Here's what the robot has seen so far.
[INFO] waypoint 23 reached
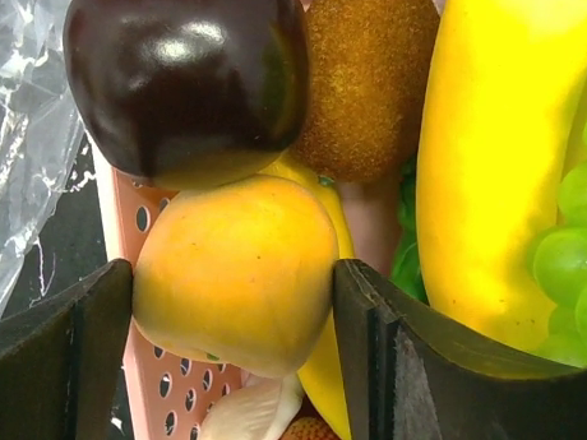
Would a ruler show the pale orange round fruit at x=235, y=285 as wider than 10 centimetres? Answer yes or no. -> no
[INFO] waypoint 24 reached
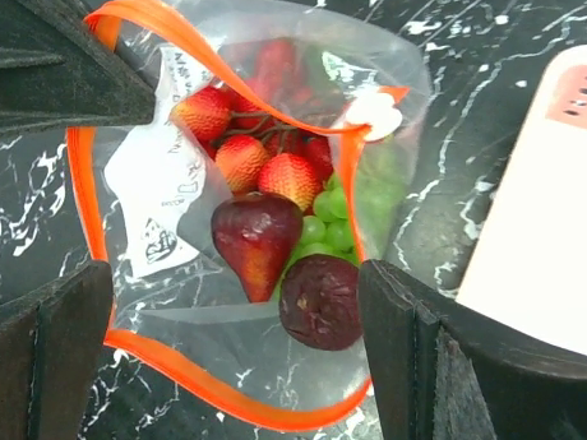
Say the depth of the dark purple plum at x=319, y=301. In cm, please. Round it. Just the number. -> 24
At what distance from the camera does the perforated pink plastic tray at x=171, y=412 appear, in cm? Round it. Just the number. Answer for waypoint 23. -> 18
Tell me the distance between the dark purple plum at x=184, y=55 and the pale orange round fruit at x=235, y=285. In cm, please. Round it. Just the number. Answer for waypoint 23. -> 6
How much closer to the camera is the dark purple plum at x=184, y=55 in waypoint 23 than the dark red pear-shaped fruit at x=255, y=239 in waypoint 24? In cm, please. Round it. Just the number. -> 15
